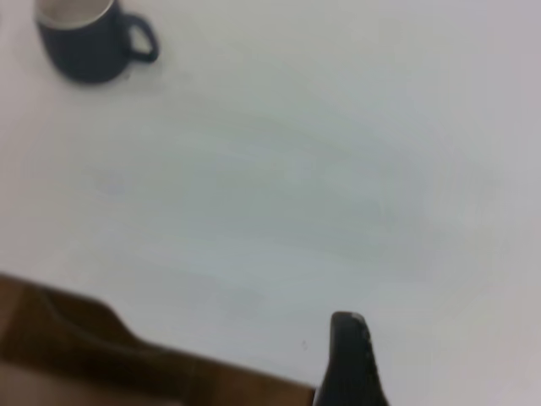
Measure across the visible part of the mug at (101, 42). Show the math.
Actual size ~ 11.7 cm
Edge pixels: (42, 42), (157, 42)
Apparent size = 157 - 42 = 115 px
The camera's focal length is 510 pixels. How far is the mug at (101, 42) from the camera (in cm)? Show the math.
Distance = focal length * actual size / apparent size = 510 * 11.7 / 115 = 51.9 cm
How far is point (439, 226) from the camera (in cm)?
53.0
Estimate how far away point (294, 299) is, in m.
0.492
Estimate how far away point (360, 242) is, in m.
0.519
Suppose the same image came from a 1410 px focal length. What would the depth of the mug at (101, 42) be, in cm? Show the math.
Distance = focal length * actual size / apparent size = 1410 * 11.7 / 115 = 143.5 cm
